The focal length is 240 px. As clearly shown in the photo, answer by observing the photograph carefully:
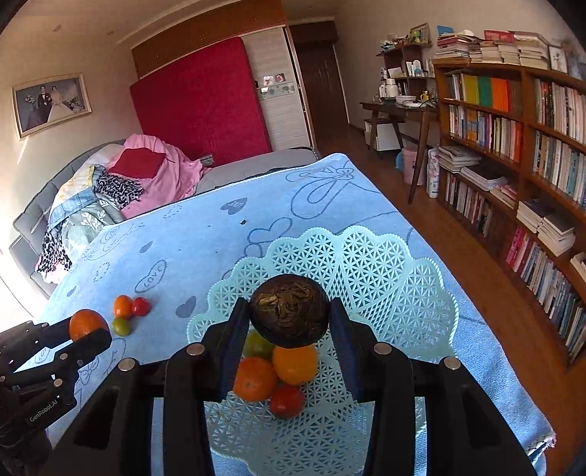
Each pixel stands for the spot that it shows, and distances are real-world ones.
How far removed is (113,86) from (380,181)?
3588mm

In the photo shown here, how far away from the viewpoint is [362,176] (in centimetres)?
48.5

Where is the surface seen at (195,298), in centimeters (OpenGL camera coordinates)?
(-13.1, -8.1, -29.4)

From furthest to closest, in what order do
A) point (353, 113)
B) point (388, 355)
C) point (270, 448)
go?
point (353, 113) > point (270, 448) > point (388, 355)

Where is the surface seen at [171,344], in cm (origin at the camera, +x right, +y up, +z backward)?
(-14.4, -12.6, -23.6)

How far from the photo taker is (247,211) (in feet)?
1.504

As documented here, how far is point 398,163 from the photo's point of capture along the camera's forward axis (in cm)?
230.2

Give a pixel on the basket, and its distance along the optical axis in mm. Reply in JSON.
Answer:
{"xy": [386, 270], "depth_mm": 200}

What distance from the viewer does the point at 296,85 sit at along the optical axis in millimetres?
2905

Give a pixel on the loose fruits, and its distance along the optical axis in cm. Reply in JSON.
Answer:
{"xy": [129, 313], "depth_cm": 27.1}

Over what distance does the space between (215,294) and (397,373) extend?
195 mm

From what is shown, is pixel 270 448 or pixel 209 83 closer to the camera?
pixel 270 448

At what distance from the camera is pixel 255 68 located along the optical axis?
266.1 cm

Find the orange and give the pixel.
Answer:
[87,325]

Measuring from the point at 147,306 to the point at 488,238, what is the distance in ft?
5.542

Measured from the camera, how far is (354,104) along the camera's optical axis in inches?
164.79

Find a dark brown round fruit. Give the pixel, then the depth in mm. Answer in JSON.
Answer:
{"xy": [289, 315], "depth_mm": 106}

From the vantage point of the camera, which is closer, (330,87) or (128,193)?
(128,193)

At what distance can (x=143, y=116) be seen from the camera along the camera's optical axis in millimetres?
2660

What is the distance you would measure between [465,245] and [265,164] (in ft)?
5.451

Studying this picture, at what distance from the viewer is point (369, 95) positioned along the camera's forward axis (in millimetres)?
3238
